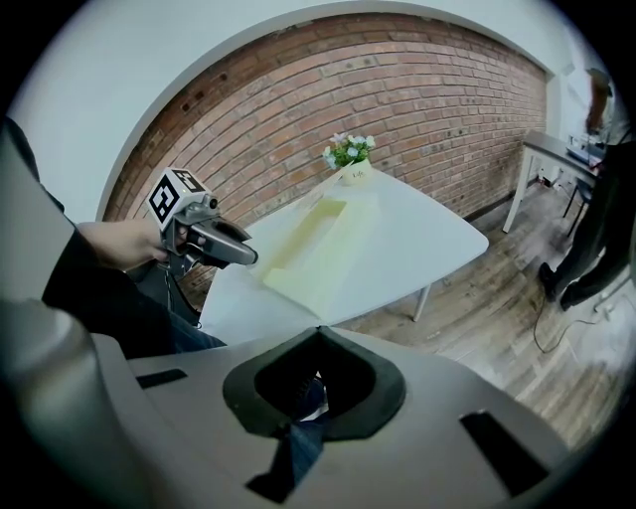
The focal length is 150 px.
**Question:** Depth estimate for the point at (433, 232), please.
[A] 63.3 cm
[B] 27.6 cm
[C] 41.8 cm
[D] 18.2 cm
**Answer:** B

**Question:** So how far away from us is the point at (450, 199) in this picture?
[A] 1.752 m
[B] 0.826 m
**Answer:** B

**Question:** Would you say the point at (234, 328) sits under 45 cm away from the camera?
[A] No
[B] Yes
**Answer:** B

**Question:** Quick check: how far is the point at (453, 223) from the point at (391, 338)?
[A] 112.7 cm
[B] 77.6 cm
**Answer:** B

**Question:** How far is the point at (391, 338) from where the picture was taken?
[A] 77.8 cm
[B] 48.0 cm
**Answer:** A

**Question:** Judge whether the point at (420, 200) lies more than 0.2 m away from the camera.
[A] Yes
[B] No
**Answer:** A

